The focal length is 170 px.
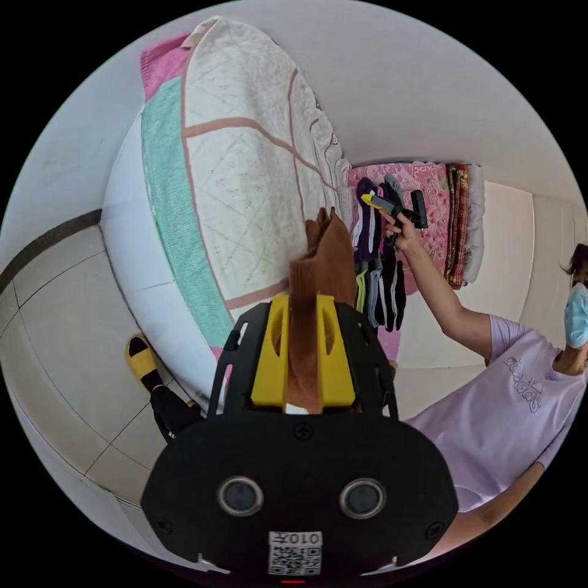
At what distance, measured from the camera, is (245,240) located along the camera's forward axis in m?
0.206

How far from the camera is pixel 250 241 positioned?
0.687ft

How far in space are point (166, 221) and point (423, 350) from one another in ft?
9.944

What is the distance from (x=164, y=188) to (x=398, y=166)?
4.435 ft

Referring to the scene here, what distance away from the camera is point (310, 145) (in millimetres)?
378

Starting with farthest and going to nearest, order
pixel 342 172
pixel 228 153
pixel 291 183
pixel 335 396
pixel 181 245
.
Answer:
pixel 342 172 > pixel 291 183 > pixel 181 245 > pixel 228 153 > pixel 335 396

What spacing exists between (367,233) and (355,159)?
0.566 meters

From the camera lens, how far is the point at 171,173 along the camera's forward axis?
6.04 inches

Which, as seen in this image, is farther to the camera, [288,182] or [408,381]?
[408,381]

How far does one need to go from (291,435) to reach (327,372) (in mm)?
33

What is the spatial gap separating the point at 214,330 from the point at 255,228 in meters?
0.195

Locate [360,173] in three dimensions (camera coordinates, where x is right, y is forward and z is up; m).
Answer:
(0.447, 0.979, 0.900)

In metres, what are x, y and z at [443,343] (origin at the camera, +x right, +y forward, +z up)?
(2.194, 1.967, -0.662)

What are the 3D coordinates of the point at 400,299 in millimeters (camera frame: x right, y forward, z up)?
(626, 932, 0)

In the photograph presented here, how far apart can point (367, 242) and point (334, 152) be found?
1.710ft

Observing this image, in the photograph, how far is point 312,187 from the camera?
1.364 ft

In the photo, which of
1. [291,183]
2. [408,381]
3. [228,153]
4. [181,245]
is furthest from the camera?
[408,381]

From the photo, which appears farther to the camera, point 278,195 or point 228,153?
point 278,195

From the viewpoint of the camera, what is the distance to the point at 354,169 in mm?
981

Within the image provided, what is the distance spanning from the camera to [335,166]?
796 mm

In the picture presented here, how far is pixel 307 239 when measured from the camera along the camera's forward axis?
14.36 inches

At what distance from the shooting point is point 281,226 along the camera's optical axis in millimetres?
254

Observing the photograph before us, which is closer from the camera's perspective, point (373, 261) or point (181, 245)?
point (181, 245)
